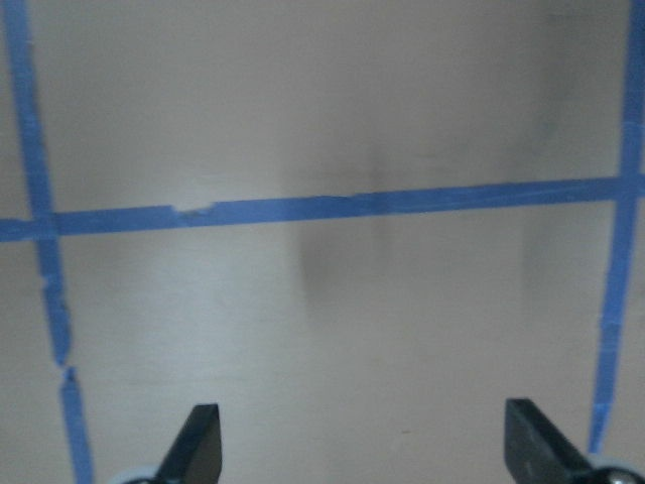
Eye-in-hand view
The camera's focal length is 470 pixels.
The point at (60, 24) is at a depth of eighteen centimetres.
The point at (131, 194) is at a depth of nineteen centimetres.
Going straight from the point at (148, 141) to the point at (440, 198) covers twelve centimetres.
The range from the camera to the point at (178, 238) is twenty centimetres.
